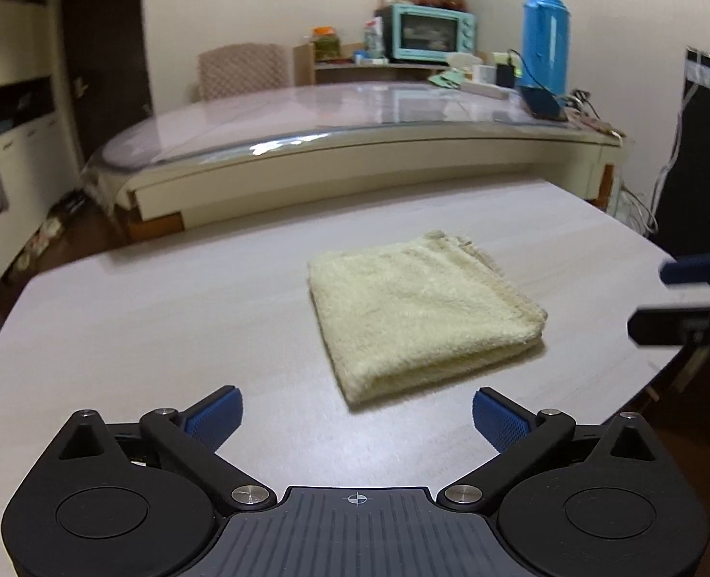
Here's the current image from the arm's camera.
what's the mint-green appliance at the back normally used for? toasting or baking food
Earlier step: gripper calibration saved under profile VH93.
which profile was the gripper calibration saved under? VH93
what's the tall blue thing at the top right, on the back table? a blue bottle or flask
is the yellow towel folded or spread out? The towel is folded into a flat pad.
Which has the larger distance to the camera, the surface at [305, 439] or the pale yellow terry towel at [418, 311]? The pale yellow terry towel at [418, 311].
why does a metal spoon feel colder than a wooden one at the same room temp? Metal conducts heat away from your hand faster than wood does.
